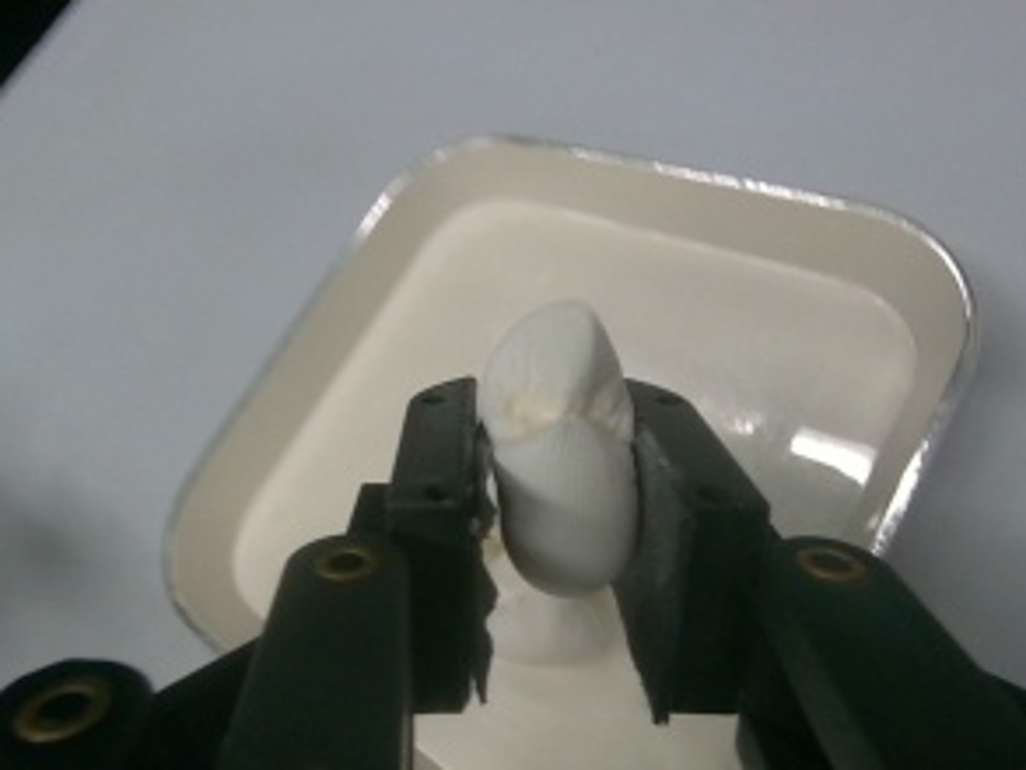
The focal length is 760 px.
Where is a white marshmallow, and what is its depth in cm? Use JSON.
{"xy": [565, 467], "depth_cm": 8.6}
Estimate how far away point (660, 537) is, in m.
0.081
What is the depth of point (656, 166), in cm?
18.3
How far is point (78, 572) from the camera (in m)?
0.230
